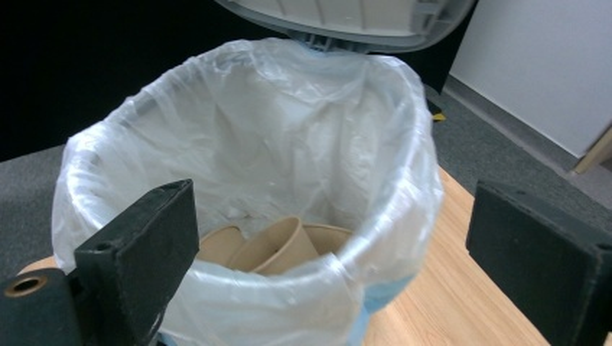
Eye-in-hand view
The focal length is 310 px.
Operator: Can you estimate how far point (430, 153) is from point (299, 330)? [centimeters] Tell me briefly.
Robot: Roughly 13.1 cm in a straight line.
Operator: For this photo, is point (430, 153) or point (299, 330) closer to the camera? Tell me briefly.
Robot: point (299, 330)
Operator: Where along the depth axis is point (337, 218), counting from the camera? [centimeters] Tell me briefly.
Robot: The camera is 35.0 cm from point (337, 218).
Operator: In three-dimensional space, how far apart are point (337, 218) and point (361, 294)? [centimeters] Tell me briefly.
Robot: Straight line: 19.8 cm.
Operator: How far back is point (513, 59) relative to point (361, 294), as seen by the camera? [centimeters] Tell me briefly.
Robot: 120.0 cm, approximately.
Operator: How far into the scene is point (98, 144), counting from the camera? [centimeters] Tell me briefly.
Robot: Estimated at 18.5 cm.
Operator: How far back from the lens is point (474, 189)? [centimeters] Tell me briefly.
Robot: Depth: 124.8 cm.
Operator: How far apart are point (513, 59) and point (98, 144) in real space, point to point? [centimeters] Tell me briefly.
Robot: About 162.6 cm, straight-line.
